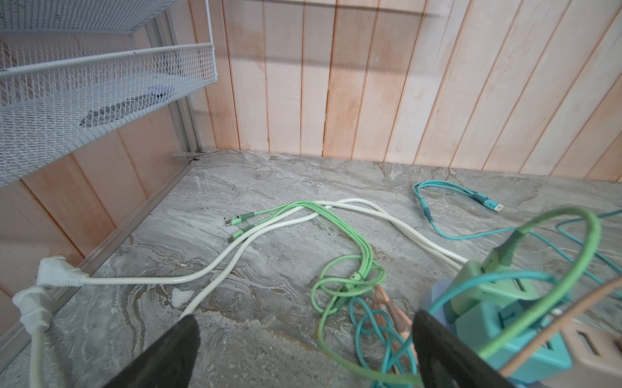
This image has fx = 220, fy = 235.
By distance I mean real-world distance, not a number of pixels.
| spatial distance pixel x=433, y=13 to pixel x=202, y=29 | 39.2 cm |
| camera range to pixel x=297, y=335 | 19.2 cm |
| lens-to-pixel x=162, y=156 distance | 41.5 cm |
| estimated depth of pixel x=433, y=13 | 35.0 cm |
| viewer distance to pixel x=449, y=75 | 39.2 cm |
| pixel x=202, y=29 observed depth | 38.9 cm |
